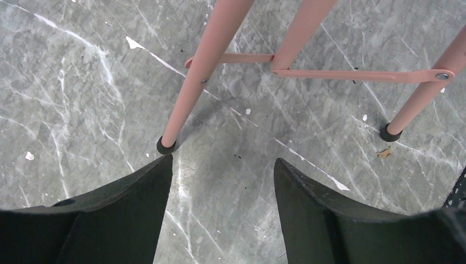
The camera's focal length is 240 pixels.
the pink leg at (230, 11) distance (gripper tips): 85 millimetres
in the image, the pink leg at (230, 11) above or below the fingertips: above
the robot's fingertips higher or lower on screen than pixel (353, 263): higher
